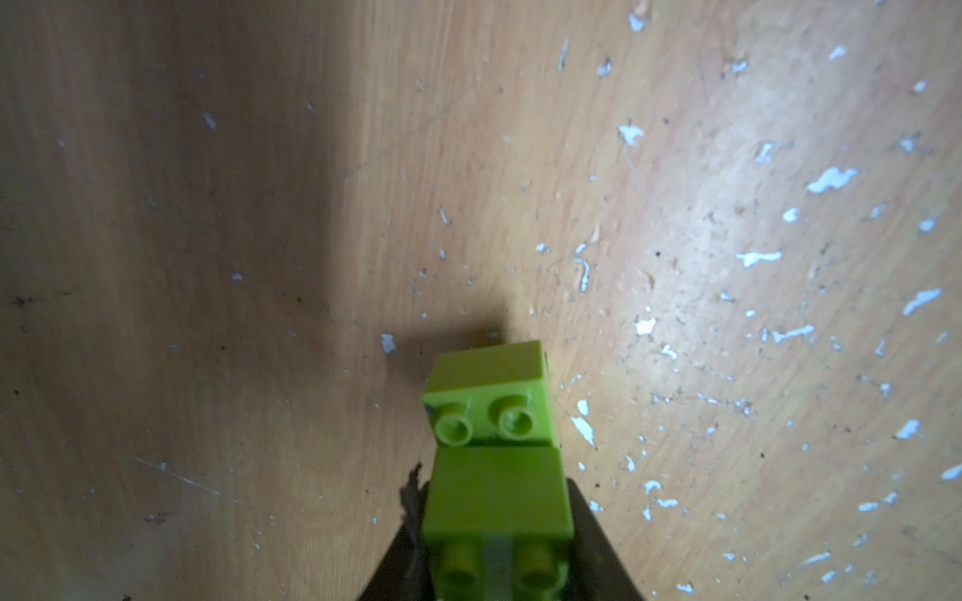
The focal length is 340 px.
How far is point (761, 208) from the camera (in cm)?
9.5
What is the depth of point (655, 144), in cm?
9.1
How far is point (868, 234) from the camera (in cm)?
9.5
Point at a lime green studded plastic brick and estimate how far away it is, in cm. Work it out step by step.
Position in the image: (486, 397)
Edge pixels: (428, 411), (547, 392)
Apparent size = sqrt((547 - 428)**2 + (411 - 392)**2) = 121 px
Physical size ~ 2.9 cm
Distance = focal length * physical size / apparent size = 340 * 2.9 / 121 = 8.1 cm
